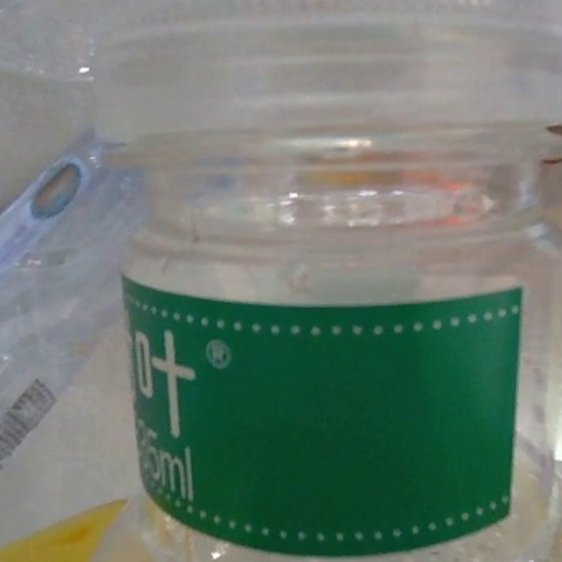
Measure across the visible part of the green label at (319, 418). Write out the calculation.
Physical size ≈ 2.5 cm
Edges: (316, 554), (322, 306)
Size in pixels = √((322 - 316)² + (554 - 306)²) = 248 px
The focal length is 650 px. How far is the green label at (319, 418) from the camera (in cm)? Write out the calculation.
Depth = focal length × physical size / size in pixels = 650 × 2.5 / 248 = 6.6 cm
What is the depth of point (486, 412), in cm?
7.0
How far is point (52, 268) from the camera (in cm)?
27.0
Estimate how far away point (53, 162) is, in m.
0.274
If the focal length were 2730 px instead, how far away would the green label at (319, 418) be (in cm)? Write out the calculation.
Depth = focal length × physical size / size in pixels = 2730 × 2.5 / 248 = 27.5 cm
